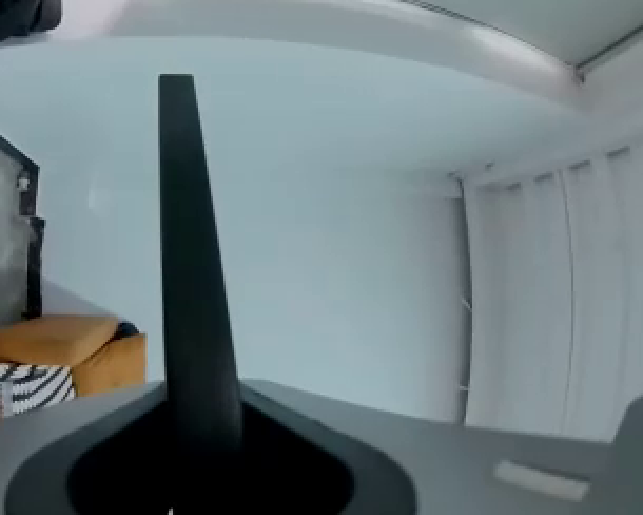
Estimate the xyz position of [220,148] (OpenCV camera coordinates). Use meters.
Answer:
(-0.420, -0.476, 1.280)

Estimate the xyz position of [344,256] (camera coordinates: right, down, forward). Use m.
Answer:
(0.127, -0.006, 1.794)

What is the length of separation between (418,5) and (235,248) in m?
1.27

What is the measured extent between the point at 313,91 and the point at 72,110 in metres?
0.80

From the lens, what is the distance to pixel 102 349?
3.631 ft

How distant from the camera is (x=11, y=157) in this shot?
3.090 ft

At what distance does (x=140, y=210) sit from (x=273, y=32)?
1.11 meters

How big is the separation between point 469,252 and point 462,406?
1.01 m

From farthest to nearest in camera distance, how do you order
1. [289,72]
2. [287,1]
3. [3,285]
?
[3,285] > [289,72] > [287,1]

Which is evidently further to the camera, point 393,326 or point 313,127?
point 393,326

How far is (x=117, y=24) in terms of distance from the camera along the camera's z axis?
515 millimetres

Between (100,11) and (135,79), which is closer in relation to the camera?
(100,11)

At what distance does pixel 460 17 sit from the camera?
2.924 feet

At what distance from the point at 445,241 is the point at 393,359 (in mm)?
777

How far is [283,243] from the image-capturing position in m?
1.66

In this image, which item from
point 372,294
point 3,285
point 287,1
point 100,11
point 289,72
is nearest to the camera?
point 100,11

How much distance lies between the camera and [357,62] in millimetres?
789

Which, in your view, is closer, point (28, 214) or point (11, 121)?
point (11, 121)

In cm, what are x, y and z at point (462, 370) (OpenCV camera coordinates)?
(95.0, 73.1, 213.0)

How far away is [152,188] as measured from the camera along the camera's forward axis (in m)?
1.39

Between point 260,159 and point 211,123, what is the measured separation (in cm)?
44.5

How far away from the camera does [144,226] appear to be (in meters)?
1.39

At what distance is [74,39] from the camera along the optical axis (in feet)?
1.55
